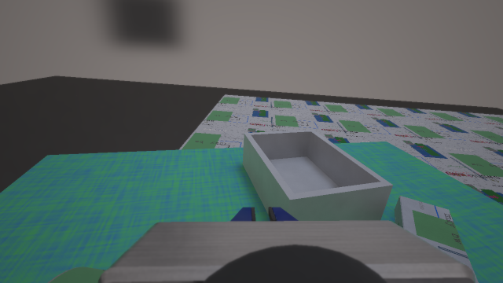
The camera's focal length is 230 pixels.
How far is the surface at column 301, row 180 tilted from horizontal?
0 deg

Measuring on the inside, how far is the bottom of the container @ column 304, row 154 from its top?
0.04 metres

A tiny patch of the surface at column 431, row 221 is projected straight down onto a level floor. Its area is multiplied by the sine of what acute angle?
90 deg

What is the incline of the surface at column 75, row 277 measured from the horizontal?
25 deg

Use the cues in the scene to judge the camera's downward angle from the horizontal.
23 deg

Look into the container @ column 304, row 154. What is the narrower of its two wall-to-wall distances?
0.10 metres

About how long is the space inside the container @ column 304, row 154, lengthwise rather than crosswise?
0.14 metres

